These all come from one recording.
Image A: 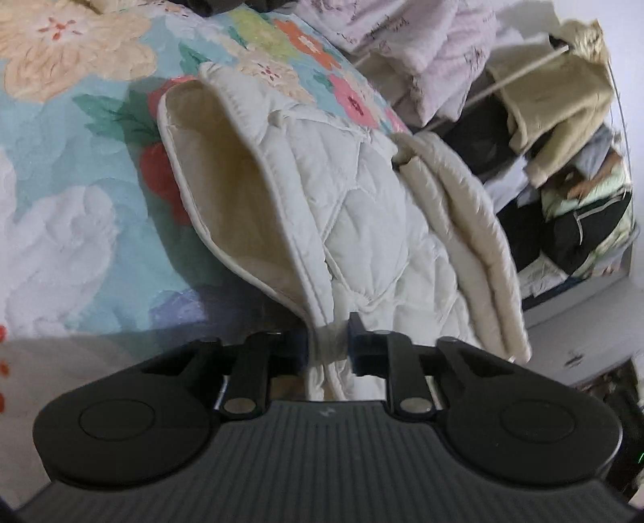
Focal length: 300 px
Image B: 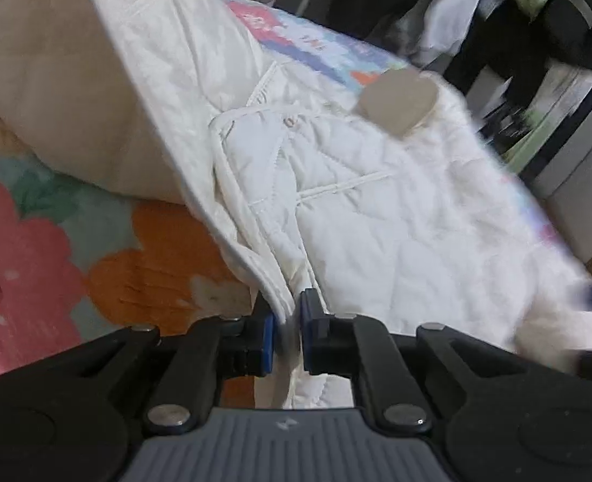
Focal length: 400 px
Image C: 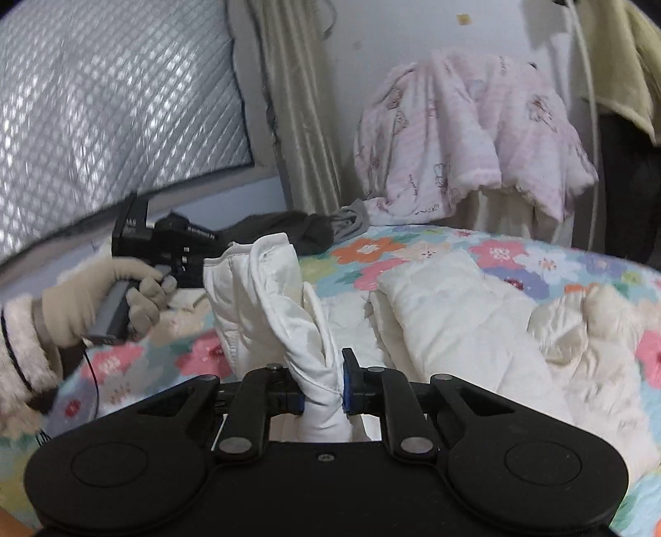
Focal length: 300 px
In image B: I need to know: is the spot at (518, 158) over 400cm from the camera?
No.
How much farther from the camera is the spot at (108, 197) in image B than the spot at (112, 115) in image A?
13.6cm.
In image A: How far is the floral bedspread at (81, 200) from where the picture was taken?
10.8cm.
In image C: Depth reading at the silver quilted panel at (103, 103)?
86.4cm.
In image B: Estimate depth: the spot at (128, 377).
7.4cm.
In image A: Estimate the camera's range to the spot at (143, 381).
6.1cm.
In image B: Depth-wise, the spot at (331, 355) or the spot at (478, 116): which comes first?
The spot at (331, 355).
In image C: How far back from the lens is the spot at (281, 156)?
148.9cm.
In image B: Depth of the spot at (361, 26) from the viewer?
107.8cm.
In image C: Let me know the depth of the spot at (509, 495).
3.8cm.
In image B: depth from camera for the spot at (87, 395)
6.3cm.
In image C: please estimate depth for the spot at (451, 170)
77.7cm.
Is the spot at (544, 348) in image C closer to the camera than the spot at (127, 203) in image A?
No.
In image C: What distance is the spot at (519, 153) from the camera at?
70.8cm.
